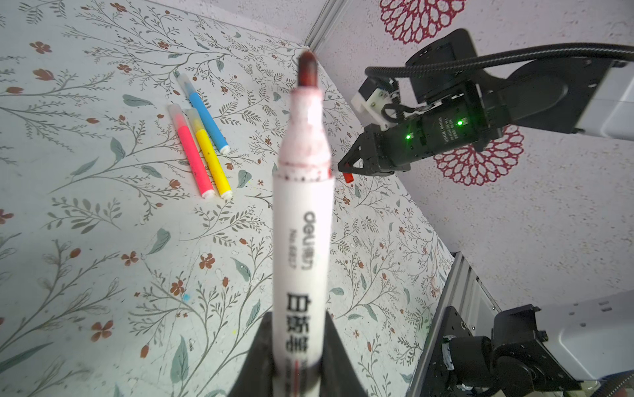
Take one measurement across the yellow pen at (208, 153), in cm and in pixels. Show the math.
Real size ≈ 13.7 cm
Opposite edges: (190, 109), (228, 200)
Apparent size = √((228 − 190)² + (200 − 109)²) = 99 px
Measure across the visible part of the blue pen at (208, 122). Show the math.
Real size ≈ 14.4 cm
Opposite edges: (178, 72), (226, 153)
Apparent size = √((226 − 178)² + (153 − 72)²) = 94 px
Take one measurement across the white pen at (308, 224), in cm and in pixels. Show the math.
Real size ≈ 1.5 cm
Opposite edges: (273, 223), (330, 226)
Apparent size = √((330 − 273)² + (226 − 223)²) = 57 px
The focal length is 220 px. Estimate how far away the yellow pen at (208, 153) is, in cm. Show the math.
Depth = focal length × real size / apparent size = 220 × 13.7 / 99 = 30.4 cm
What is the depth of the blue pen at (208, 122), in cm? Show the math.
Depth = focal length × real size / apparent size = 220 × 14.4 / 94 = 33.7 cm
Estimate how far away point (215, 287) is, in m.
0.236
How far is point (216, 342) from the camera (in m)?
0.214
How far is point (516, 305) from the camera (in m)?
0.556
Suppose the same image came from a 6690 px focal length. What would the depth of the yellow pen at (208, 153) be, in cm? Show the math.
Depth = focal length × real size / apparent size = 6690 × 13.7 / 99 = 925.8 cm
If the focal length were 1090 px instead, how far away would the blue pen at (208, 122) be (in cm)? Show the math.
Depth = focal length × real size / apparent size = 1090 × 14.4 / 94 = 167.0 cm
